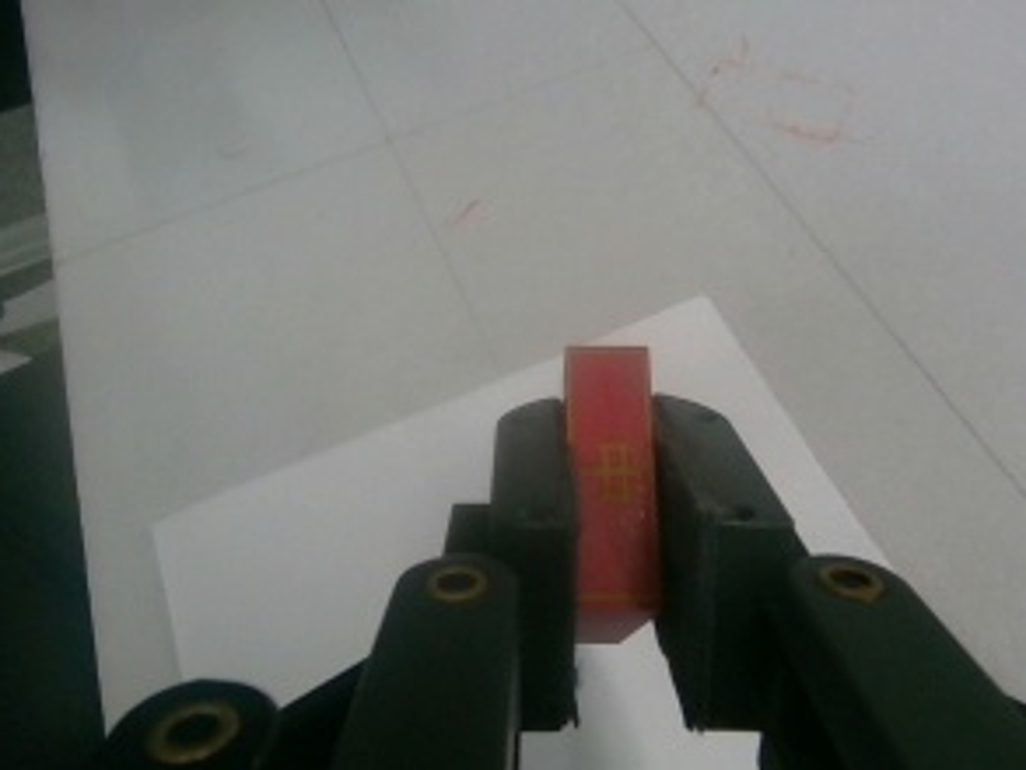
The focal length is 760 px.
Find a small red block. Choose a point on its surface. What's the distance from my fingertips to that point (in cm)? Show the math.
Where the fingertips would meet: pixel (598, 463), depth ≈ 11.2 cm
Small red block: pixel (611, 491), depth ≈ 9.3 cm
Forward = object depth - fingertip depth = 9.3 - 11.2 = -1.9 cm
Right of the fingertips ≈ 0.0 cm
Down from the fingertips ≈ 0.2 cm
Distance = √(forward² + right² + down²) = √((-1.9)² + 0.0² + 0.2²) = 1.9 cm
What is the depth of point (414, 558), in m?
0.169
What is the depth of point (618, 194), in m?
0.216
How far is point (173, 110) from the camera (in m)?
0.250
